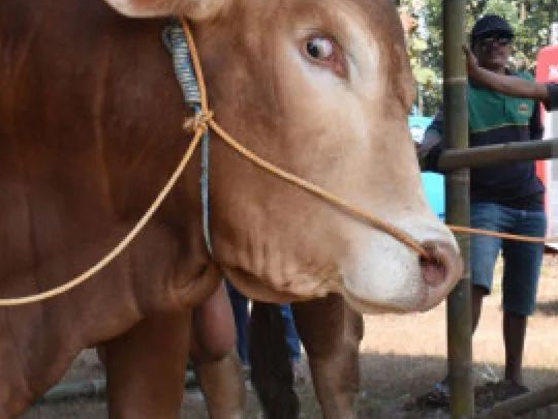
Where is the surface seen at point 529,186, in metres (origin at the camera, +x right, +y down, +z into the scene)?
(1.20, -0.11, 6.35)

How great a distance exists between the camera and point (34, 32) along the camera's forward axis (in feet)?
8.66

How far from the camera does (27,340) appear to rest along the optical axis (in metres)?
2.75

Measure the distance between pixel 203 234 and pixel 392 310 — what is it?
44 cm

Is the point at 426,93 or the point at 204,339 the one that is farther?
the point at 426,93

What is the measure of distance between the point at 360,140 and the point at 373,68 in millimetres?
135

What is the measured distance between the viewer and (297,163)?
2.33m

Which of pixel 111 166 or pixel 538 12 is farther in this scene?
pixel 538 12

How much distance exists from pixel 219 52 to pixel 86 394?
12.4 feet

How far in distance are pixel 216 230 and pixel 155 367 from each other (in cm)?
62

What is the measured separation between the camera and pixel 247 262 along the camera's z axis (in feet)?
8.02

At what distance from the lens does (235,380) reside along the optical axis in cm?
399

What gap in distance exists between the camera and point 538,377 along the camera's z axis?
6555 millimetres

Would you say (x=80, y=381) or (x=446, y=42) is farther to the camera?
(x=80, y=381)

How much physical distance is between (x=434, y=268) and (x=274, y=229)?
12.6 inches

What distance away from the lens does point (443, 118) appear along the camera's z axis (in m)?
5.32

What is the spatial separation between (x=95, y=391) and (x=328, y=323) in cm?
230

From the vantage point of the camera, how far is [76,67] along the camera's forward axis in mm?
2582

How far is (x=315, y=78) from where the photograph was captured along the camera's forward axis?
2341 mm

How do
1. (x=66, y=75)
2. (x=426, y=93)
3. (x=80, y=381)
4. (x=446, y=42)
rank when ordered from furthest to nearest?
1. (x=426, y=93)
2. (x=80, y=381)
3. (x=446, y=42)
4. (x=66, y=75)

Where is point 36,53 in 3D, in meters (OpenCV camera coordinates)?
(-0.47, -0.31, 2.63)

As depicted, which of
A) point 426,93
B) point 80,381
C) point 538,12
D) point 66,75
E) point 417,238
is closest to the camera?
point 417,238

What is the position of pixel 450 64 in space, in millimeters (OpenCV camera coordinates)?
(659, -558, 5115)
